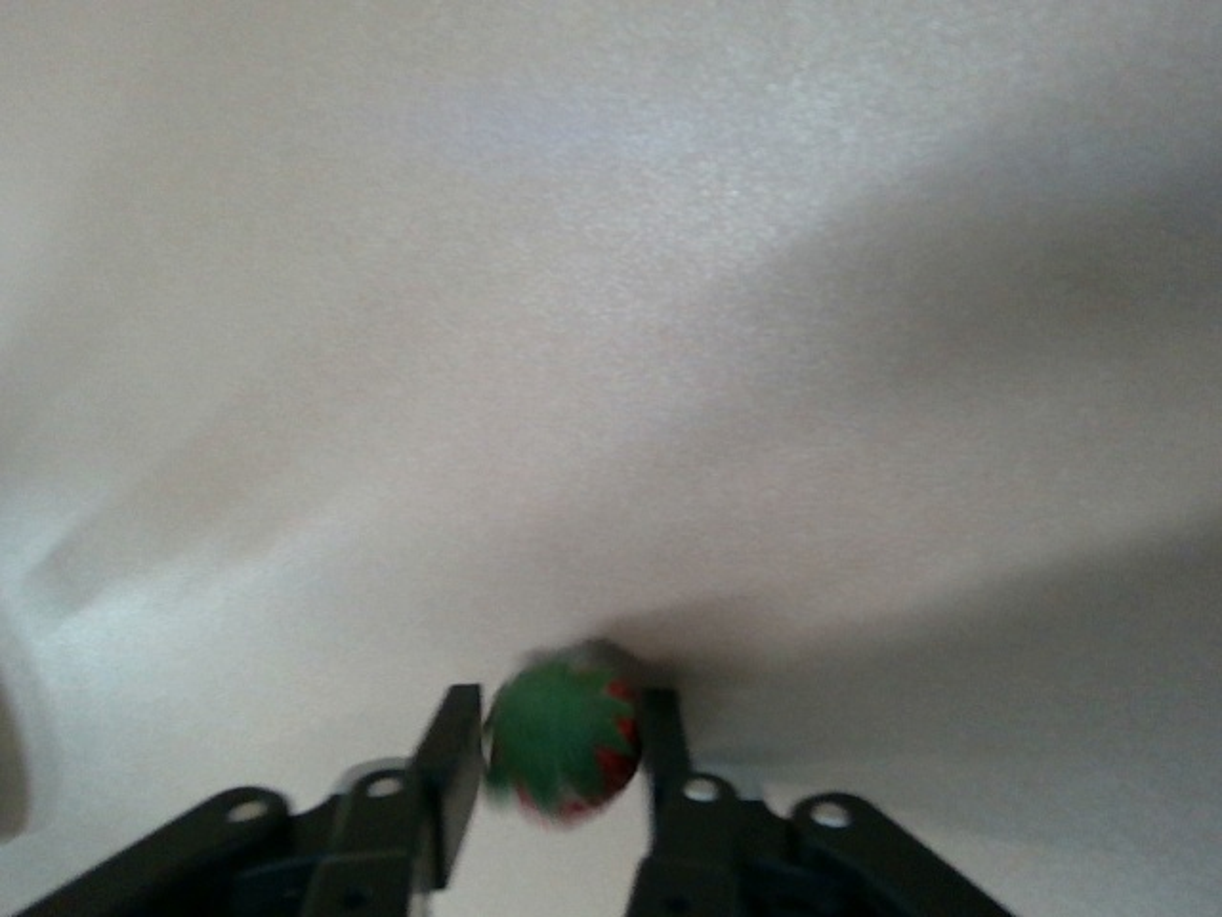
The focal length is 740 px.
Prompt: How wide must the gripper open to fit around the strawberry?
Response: 1.2 inches

